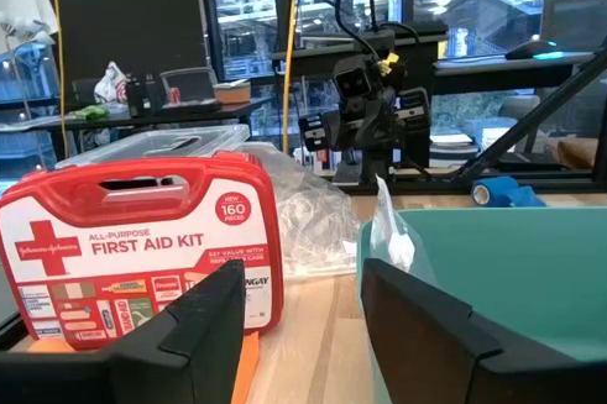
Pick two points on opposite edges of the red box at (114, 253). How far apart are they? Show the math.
True size ≈ 24.9 cm
Edges: (3, 265), (278, 237)
Apparent size = √((278 − 3)² + (265 − 237)²) = 276 px
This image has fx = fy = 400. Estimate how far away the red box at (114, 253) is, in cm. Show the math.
Depth = focal length × true size / apparent size = 400 × 24.9 / 276 = 36.1 cm
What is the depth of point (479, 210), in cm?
31.9
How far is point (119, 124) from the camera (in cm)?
229.1
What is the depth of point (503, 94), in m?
1.284
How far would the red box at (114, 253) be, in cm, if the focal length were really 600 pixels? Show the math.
Depth = focal length × true size / apparent size = 600 × 24.9 / 276 = 54.1 cm
